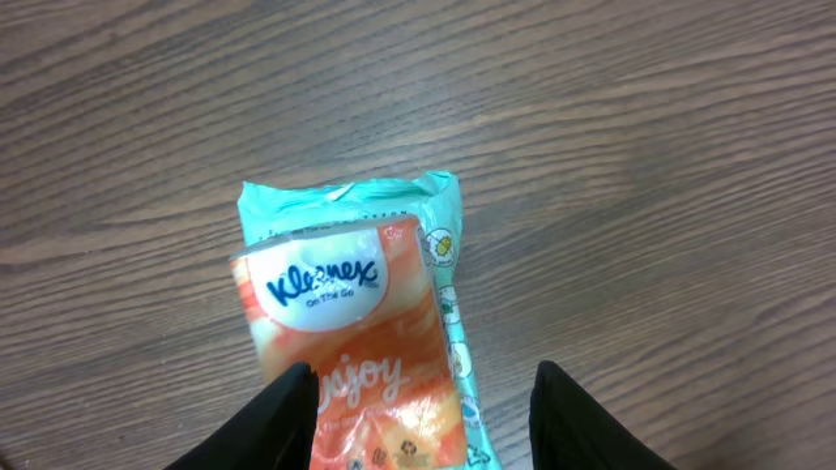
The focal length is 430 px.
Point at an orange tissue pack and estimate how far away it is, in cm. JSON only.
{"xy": [335, 281], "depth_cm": 11.6}
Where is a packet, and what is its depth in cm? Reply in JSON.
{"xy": [277, 210], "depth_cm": 14.7}
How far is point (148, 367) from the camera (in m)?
0.240
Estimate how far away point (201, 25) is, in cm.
24.4
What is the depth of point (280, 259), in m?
0.115
